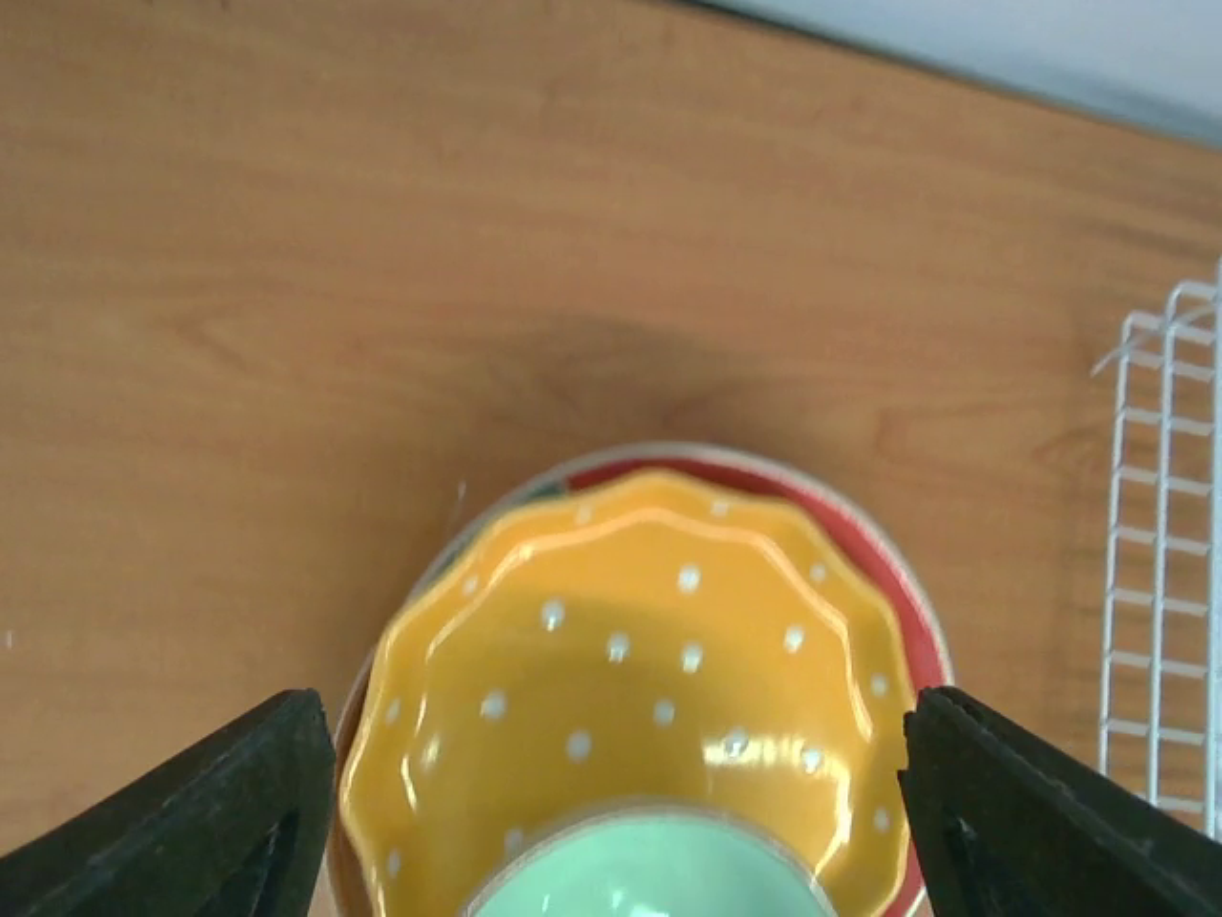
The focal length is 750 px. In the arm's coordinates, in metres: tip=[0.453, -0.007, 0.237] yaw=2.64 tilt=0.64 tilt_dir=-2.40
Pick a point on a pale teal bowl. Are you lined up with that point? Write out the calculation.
Pale teal bowl: at (655, 860)
Spot straight below the gripper: (503, 644)
Error right in the picture ≈ 0.039 m
Error up in the picture ≈ -0.057 m
Picture right, in the arm's axes = (cos(yaw), sin(yaw)) = (cos(2.64), sin(2.64)) = (-0.877, 0.481)
Picture up, in the arm's axes = (-sin(yaw), cos(yaw)) = (-0.481, -0.877)
Move = error right * picture right + error up * picture up = 0.039 * (-0.877, 0.481) + (-0.057) * (-0.481, -0.877) = (-0.007, 0.069) m
New position = tip + move = (0.453, -0.007) + (-0.007, 0.069) = (0.446, 0.062) m
Length of the move = sqrt((-0.007)^2 + 0.069^2) = 0.069 m
Lined up (within 0.02 m)? 0.069 >= 0.02, so no
